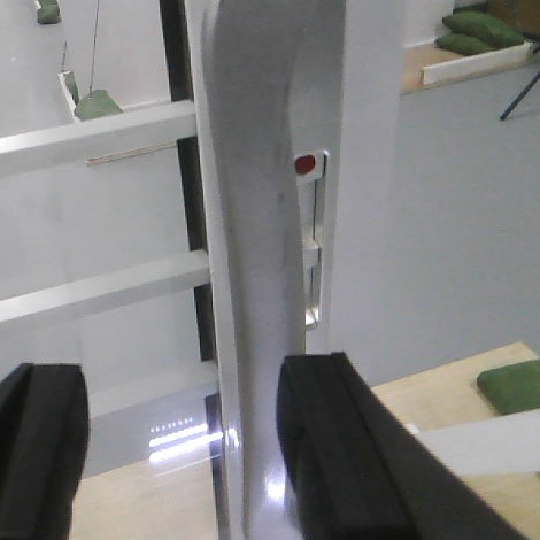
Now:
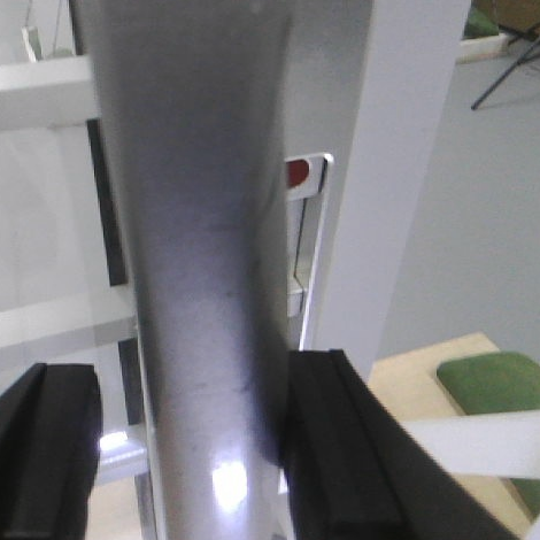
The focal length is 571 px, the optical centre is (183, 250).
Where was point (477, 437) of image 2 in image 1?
[512, 437]
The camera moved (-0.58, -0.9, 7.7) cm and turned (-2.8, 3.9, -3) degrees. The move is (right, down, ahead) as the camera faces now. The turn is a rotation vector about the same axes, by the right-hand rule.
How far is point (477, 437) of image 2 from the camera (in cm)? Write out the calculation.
In image 1: (512, 437)
Lens distortion: small
With the camera's turn undone = (512, 437) rotated by (2.8, -3.9, 3) degrees = (449, 416)
Disparity in x = 449 − 477 = -28 px
Pixels from centre = 449 − 183 = 266 px
Depth = (focal length × move right − pixels from centre × move ahead) ÷ disparity = (571 × (-0.58) − 266 × 7.7) ÷ (-28) = (-331.18 − 2048.2) ÷ (-28) = -2379.38 ÷ (-28) = 85.0 cm
